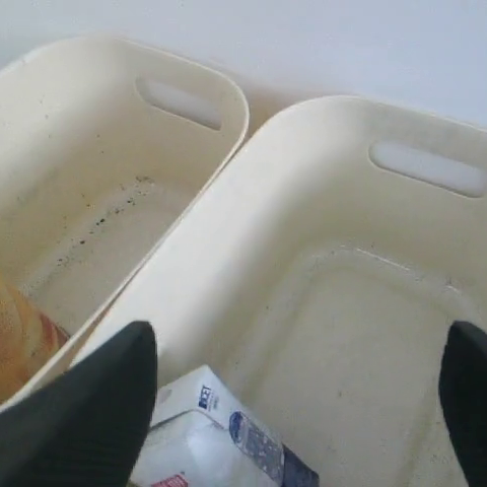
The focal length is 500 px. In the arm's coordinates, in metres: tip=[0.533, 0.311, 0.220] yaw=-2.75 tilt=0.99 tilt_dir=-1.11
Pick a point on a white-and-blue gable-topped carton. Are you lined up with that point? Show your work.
White-and-blue gable-topped carton: pixel (220, 431)
Where the gripper would land if lowered straight down: below the image
Gap right in the image ≈ -0.049 m
Gap up in the image ≈ 0.014 m
Image right, in the arm's axes = (cos(yaw), sin(yaw)) = (cos(-2.75), sin(-2.75)) = (-0.924, -0.382)
Image up, in the arm's axes = (-sin(yaw), cos(yaw)) = (0.382, -0.924)
Move = gap right × image right + gap up × image up = -0.049 × (-0.924, -0.382) + 0.014 × (0.382, -0.924) = (0.051, 0.006) m
Goal = tip + move = (0.533, 0.311) + (0.051, 0.006) = (0.584, 0.317) m
Length of the move = √(0.051² + 0.006²) = 0.051 m
Lined up (within 0.02 m)? 0.051 ≥ 0.02, so no
